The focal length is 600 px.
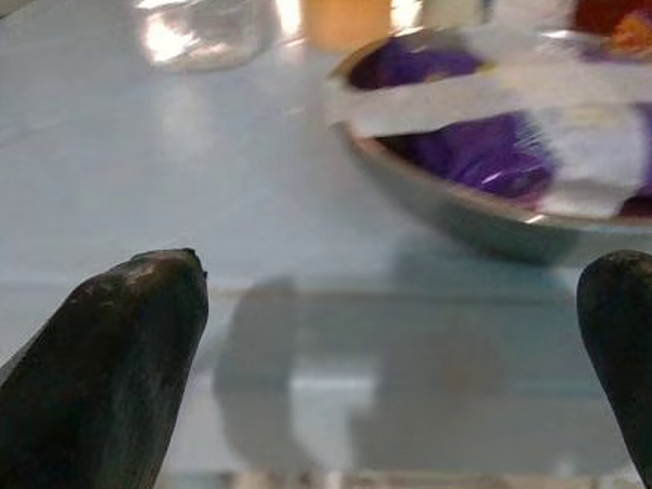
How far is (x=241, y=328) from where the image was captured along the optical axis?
0.165 m

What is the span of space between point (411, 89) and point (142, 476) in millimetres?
172

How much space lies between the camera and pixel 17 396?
0.063 meters

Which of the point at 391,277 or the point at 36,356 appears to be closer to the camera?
the point at 36,356

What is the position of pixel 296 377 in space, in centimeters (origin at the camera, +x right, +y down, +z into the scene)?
(-0.7, 3.4, 15.3)

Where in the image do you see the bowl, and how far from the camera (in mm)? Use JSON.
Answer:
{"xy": [530, 238], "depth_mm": 159}

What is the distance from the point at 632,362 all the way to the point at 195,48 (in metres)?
0.276

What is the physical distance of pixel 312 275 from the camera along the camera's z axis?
0.181 metres

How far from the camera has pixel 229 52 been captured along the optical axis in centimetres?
31.8

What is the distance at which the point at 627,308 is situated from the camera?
3.34 inches

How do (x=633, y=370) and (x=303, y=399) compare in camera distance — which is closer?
(x=633, y=370)

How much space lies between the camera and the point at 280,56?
329 mm

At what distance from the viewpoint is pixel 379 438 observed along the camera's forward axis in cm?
15.1

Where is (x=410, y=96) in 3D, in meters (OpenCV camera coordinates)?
(0.030, -0.052, 0.210)

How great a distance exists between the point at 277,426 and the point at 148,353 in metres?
0.081

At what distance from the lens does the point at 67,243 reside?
0.196m

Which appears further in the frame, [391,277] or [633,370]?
[391,277]

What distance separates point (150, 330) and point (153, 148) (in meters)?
0.184
